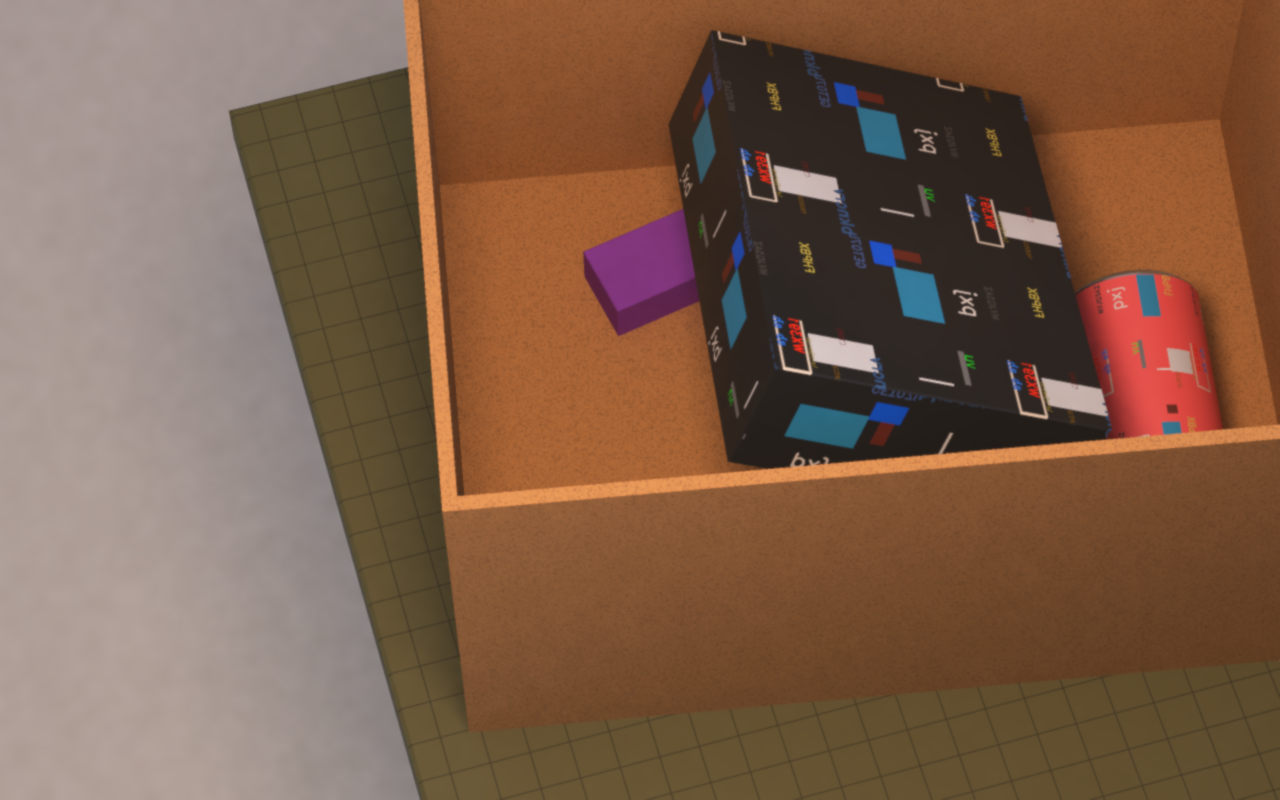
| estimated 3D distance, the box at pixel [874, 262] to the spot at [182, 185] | 4.0 ft. |
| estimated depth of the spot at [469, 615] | 5.8 ft. |
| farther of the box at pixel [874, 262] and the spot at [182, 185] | The spot at [182, 185]. |
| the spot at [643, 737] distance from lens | 6.1 ft. |
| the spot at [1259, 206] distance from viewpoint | 6.4 ft. |
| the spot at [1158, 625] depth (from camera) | 6.0 ft. |
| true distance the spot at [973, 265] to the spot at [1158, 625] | 0.6 ft. |
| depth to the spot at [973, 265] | 6.0 ft. |
